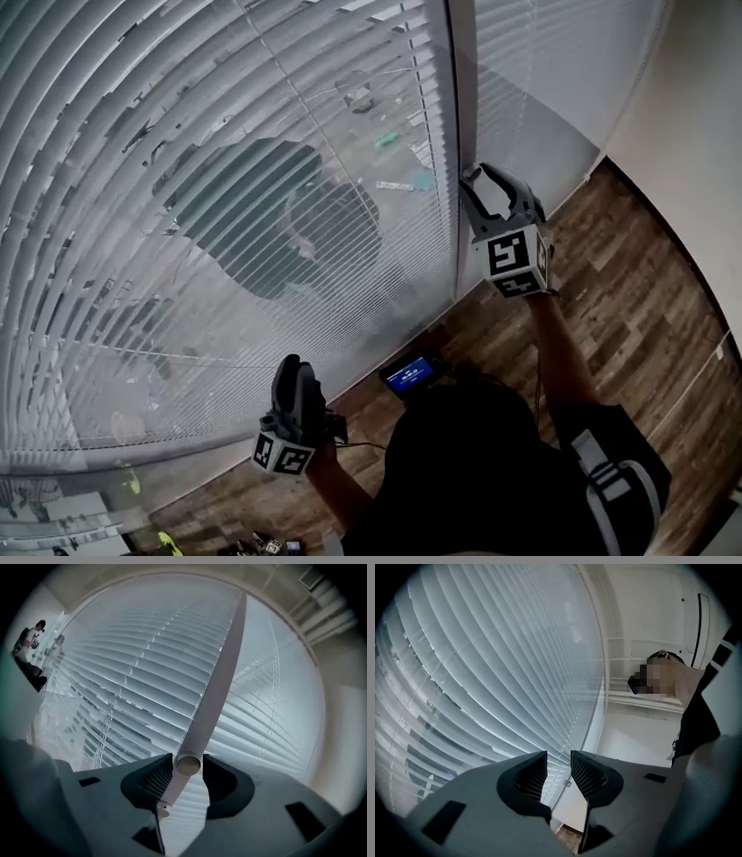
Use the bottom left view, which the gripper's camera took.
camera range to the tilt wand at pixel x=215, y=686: 12.1 cm
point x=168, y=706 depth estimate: 13.4 cm
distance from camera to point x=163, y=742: 12.8 cm
